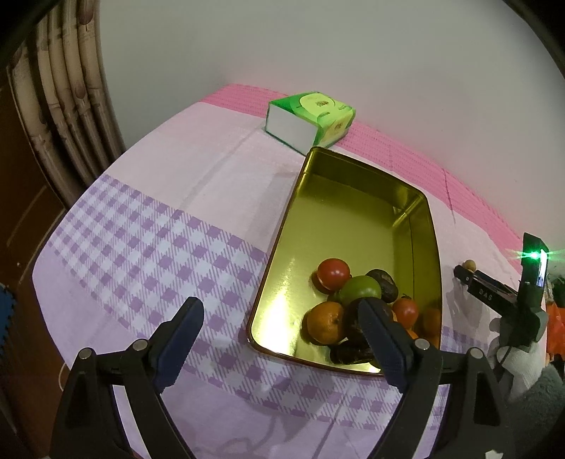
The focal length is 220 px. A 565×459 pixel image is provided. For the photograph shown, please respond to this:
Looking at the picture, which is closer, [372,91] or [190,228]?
[190,228]

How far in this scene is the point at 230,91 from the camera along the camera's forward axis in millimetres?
414

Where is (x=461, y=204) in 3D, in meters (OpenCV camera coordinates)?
(0.392, -0.077, 0.349)

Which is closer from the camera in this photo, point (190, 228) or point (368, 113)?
point (190, 228)

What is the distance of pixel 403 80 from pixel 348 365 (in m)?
0.503

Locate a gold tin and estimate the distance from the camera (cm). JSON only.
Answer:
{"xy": [357, 212], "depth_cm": 27.0}

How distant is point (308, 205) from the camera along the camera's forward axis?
0.853ft

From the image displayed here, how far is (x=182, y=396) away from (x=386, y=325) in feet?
0.567

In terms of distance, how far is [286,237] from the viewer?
23.2cm

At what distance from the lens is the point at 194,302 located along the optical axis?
9.2 cm

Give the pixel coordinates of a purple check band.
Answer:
(159, 247)

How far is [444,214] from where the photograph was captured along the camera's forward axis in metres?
0.318

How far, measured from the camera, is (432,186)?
1.157 ft

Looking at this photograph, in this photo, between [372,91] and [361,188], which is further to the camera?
[372,91]

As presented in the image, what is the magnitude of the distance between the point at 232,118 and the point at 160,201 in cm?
21.9

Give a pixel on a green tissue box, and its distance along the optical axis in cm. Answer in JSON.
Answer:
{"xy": [311, 118], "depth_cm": 26.8}

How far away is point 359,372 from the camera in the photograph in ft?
0.428

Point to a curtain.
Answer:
[60,106]

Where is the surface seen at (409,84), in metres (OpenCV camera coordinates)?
(0.265, -0.323, 0.305)

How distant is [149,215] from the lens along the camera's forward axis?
0.219m

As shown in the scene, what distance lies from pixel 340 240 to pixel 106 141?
1.103 m
